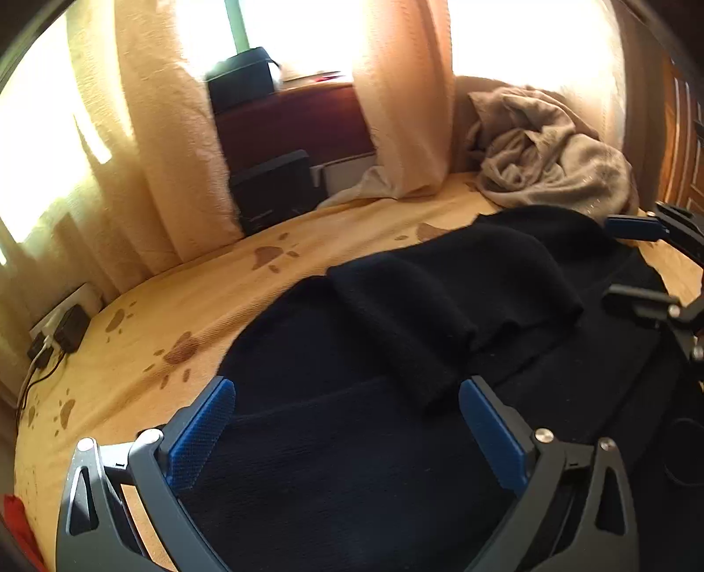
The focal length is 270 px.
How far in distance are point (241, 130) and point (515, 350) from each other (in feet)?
1.074

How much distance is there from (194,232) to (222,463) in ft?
0.834

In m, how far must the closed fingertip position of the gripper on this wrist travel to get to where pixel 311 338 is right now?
0.055

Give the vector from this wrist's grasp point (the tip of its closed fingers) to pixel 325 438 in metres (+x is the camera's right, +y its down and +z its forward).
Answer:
(-0.011, 0.038, -0.003)

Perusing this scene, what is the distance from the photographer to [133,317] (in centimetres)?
25.8

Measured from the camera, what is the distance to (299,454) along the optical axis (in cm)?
12.1

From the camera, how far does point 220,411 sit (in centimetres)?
9.0

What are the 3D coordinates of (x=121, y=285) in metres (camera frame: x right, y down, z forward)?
(-0.320, -0.020, 0.286)

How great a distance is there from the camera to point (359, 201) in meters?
0.321

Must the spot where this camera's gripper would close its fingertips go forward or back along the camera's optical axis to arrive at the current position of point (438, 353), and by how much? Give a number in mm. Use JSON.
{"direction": "forward", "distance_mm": 22}

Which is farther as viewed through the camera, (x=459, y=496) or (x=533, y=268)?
(x=533, y=268)

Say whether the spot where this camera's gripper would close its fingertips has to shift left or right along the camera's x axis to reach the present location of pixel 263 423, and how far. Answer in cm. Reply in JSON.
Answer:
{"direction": "left", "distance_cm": 4.7}

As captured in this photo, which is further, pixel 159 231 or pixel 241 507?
pixel 159 231

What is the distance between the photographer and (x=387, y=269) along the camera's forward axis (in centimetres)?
18.5

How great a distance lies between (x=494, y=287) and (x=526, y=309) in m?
0.029

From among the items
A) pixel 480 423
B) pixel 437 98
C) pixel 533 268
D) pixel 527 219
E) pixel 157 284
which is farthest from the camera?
pixel 157 284

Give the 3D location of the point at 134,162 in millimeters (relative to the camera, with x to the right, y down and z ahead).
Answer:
(-219, -141, 187)

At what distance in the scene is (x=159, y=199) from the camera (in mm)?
225

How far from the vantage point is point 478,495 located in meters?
0.086

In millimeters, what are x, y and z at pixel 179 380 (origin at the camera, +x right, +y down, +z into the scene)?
(-135, 66, 182)

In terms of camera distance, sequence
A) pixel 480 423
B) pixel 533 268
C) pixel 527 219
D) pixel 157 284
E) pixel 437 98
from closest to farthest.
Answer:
pixel 480 423 → pixel 533 268 → pixel 527 219 → pixel 437 98 → pixel 157 284

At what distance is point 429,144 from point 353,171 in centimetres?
10.4

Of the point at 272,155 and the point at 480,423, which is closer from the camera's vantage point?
the point at 480,423

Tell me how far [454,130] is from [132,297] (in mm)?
503

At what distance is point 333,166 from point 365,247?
0.135m

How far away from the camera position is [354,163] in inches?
12.53

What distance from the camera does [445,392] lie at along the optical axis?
0.445ft
